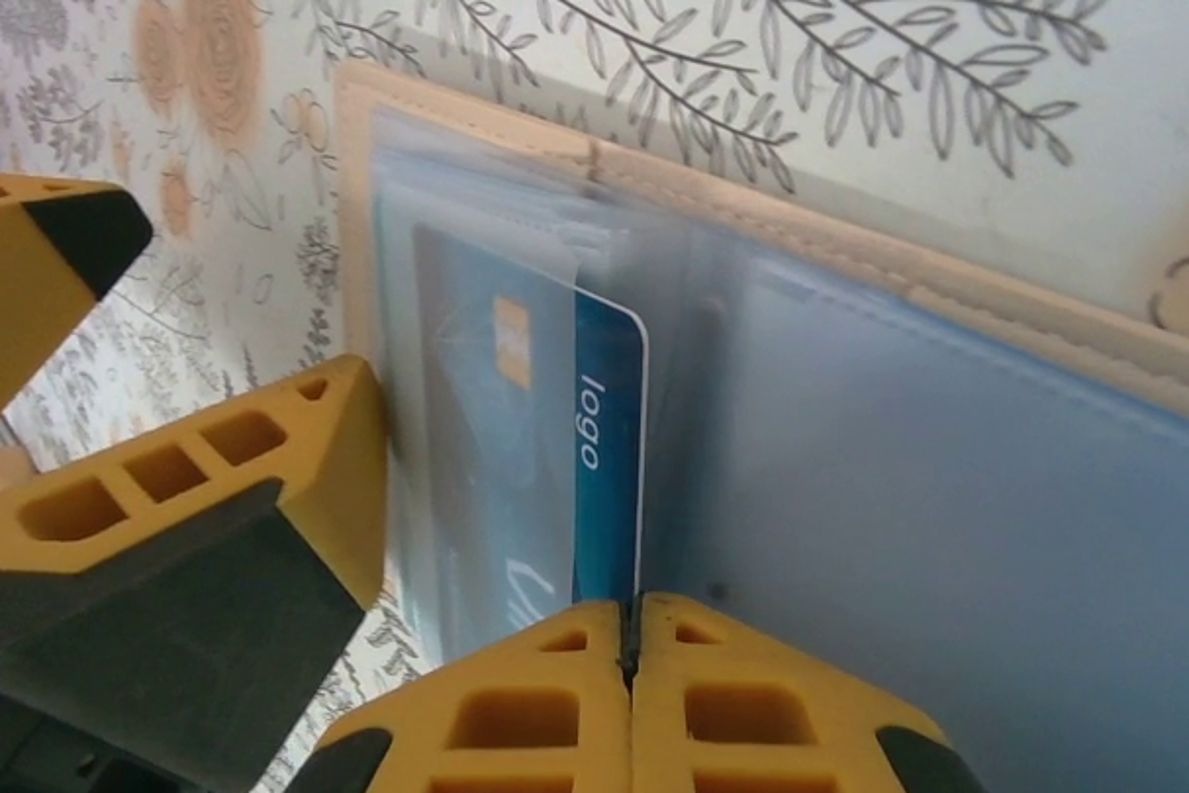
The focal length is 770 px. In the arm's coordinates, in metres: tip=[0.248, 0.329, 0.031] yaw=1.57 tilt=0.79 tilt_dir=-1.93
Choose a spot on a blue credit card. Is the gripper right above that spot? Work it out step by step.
Blue credit card: pixel (608, 459)
Where the gripper would land: (702, 597)
Gap right in the image: about -0.006 m
Gap up in the image: about 0.021 m
Image right, in the arm's axes = (cos(yaw), sin(yaw)) = (cos(1.57), sin(1.57)) = (0.001, 1.000)
Image up, in the arm's axes = (-sin(yaw), cos(yaw)) = (-1.000, 0.001)
Move = gap right * image right + gap up * image up = -0.006 * (0.001, 1.000) + 0.021 * (-1.000, 0.001) = (-0.021, -0.006) m
Goal = tip + move = (0.248, 0.329) + (-0.021, -0.006) = (0.227, 0.323) m
Distance to move = sqrt((-0.021)^2 + (-0.006)^2) = 0.022 m
Lined up (within 0.02 m)? 0.022 >= 0.02, so no
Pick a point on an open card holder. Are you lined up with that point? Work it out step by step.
Open card holder: pixel (978, 517)
Where the gripper would land: (702, 597)
Gap right in the image: about 0.034 m
Gap up in the image: about 0.020 m
Image right, in the arm's axes = (cos(yaw), sin(yaw)) = (cos(1.57), sin(1.57)) = (0.001, 1.000)
Image up, in the arm's axes = (-sin(yaw), cos(yaw)) = (-1.000, 0.001)
Move = gap right * image right + gap up * image up = 0.034 * (0.001, 1.000) + 0.020 * (-1.000, 0.001) = (-0.020, 0.034) m
Goal = tip + move = (0.248, 0.329) + (-0.020, 0.034) = (0.228, 0.363) m
Distance to move = sqrt((-0.020)^2 + 0.034^2) = 0.039 m
Lined up (within 0.02 m)? 0.039 >= 0.02, so no
